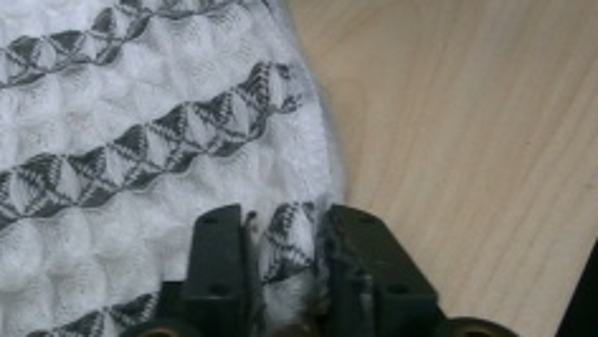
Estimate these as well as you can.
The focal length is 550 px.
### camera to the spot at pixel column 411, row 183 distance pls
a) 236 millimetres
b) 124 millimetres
b

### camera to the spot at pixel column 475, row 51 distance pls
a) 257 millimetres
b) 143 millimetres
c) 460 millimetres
b

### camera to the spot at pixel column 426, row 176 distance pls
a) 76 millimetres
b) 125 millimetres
b

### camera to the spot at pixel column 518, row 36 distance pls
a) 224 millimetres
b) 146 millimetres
b

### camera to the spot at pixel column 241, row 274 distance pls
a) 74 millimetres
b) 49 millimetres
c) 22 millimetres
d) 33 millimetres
a

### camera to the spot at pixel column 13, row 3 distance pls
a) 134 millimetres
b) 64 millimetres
a

